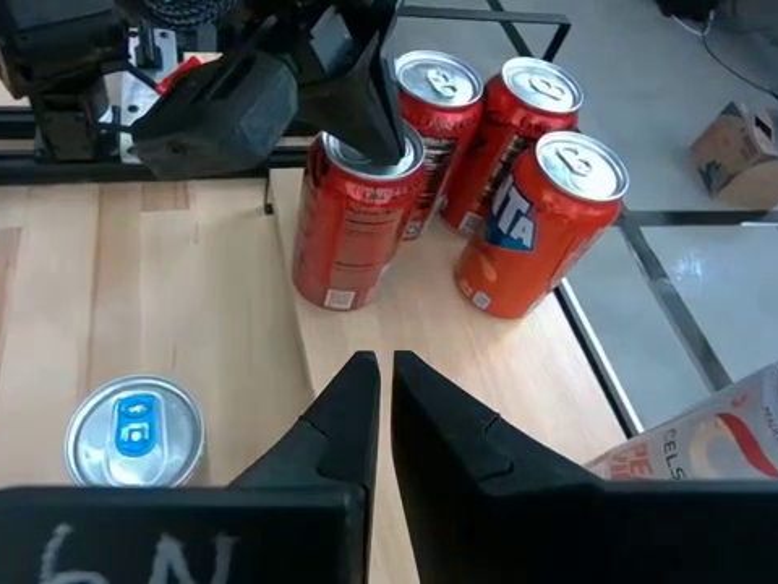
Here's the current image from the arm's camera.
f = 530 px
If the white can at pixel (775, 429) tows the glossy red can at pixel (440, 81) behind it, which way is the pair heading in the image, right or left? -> Right.
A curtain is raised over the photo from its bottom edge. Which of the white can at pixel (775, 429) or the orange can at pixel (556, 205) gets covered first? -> The white can.
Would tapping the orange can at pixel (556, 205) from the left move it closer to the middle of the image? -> No.
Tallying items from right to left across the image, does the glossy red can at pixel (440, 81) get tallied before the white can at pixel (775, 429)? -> No.
